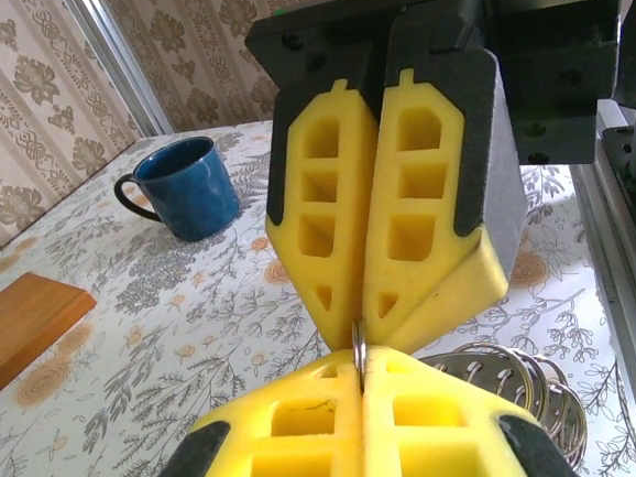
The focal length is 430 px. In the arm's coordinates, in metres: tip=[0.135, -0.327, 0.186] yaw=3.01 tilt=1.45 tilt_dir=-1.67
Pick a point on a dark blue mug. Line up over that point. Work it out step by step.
Dark blue mug: at (184, 180)
Where the gripper would land: (364, 370)
Error right in the image ≈ -0.199 m
Error up in the image ≈ 0.311 m
Image right, in the arm's axes = (cos(yaw), sin(yaw)) = (cos(3.01), sin(3.01)) = (-0.991, 0.131)
Image up, in the arm's axes = (-sin(yaw), cos(yaw)) = (-0.131, -0.991)
Move = error right × image right + error up × image up = -0.199 × (-0.991, 0.131) + 0.311 × (-0.131, -0.991) = (0.156, -0.334) m
New position = tip + move = (0.135, -0.327) + (0.156, -0.334) = (0.291, -0.661) m
Length of the move = √(0.156² + (-0.334)²) = 0.369 m
Lined up before moving (within 0.02 m)? 0.369 ≥ 0.02, so no
